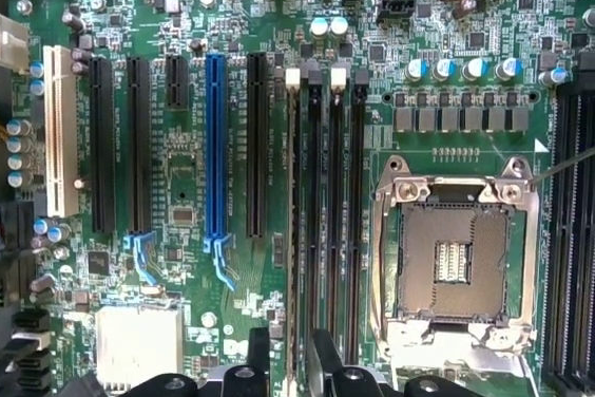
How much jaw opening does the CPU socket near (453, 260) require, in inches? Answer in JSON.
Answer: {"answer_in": 3.0}
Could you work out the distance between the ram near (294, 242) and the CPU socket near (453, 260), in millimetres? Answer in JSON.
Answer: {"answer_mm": 78}
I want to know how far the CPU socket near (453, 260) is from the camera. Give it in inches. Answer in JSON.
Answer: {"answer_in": 8.0}
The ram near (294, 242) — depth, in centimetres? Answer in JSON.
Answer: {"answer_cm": 21.1}
